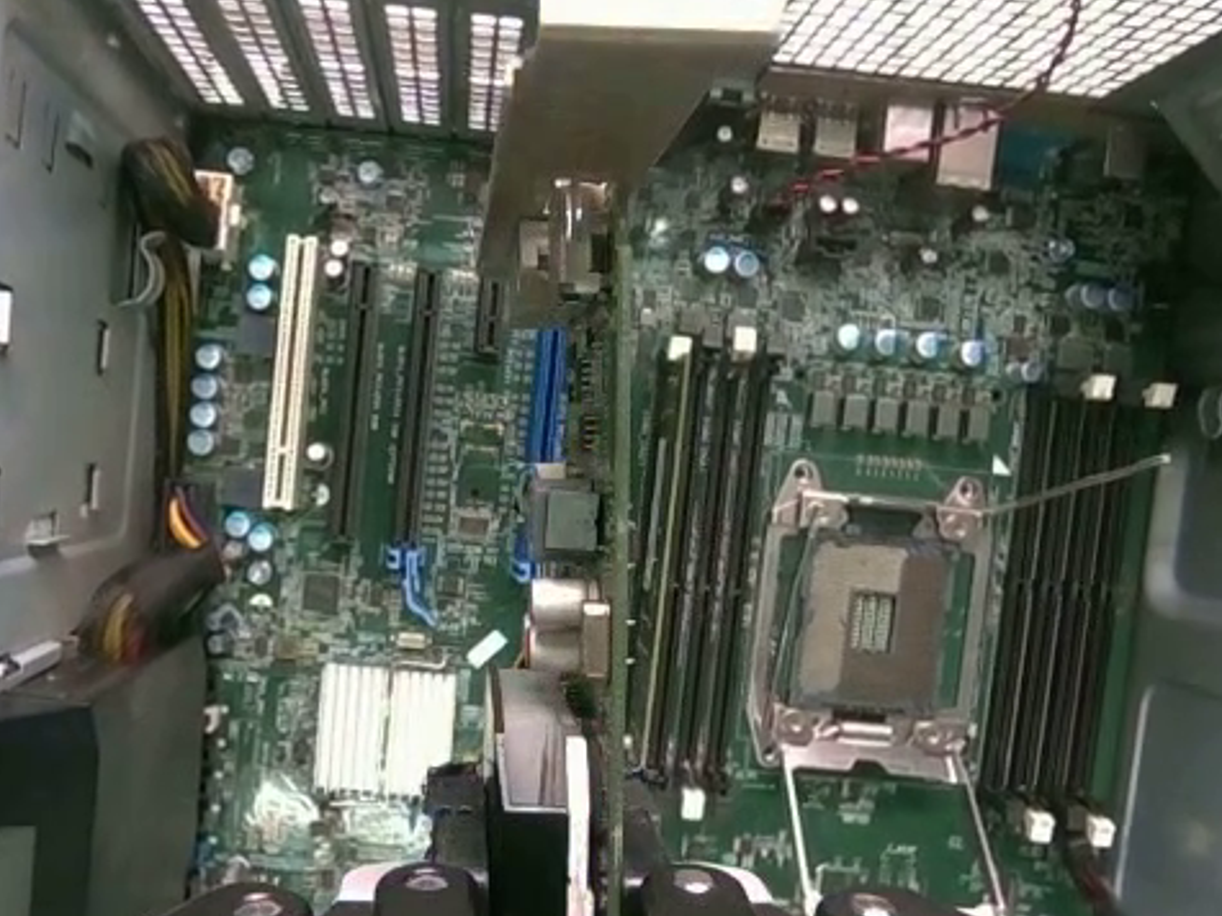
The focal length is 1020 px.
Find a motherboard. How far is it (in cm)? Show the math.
Position in the image: (819, 412)
Endpoints: (653, 802), (697, 124)
Apparent size = sqrt((697 - 653)^2 + (802 - 124)^2) = 679 px
Actual size: about 22.0 cm
Depth = focal length * actual size / apparent size = 1020 * 22.0 / 679 = 33.0 cm
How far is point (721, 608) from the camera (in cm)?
33.3
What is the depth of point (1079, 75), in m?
0.276
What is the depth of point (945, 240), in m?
0.330
